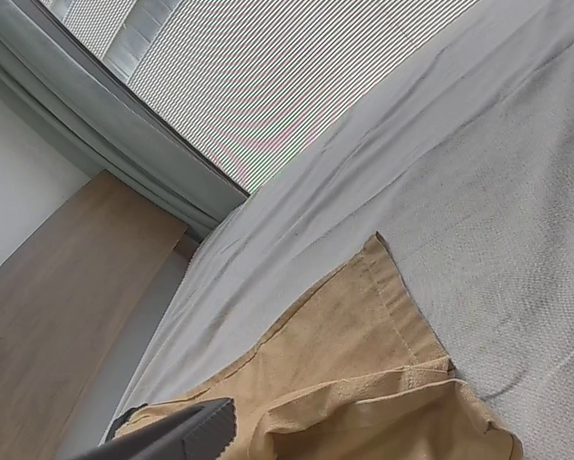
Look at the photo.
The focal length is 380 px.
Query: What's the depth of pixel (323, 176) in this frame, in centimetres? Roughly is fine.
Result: About 73 centimetres.
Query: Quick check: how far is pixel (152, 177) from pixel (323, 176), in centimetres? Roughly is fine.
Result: I'd say 85 centimetres.
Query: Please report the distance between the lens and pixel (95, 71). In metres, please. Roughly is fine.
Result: Estimated at 1.28 metres.
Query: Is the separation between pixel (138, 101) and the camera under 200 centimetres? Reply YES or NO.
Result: YES
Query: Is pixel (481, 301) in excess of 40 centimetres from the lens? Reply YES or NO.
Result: NO
